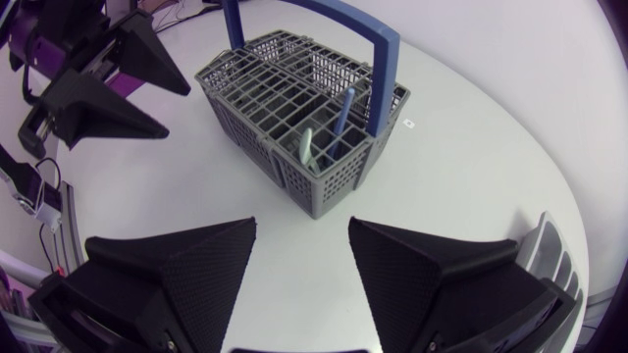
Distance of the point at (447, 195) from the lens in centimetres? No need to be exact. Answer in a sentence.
It's about 27 cm away.

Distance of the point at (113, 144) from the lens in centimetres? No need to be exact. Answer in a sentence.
It's about 36 cm away.

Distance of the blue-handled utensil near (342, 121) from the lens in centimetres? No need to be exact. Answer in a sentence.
It's about 16 cm away.

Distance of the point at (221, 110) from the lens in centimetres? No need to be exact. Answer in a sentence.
It's about 25 cm away.

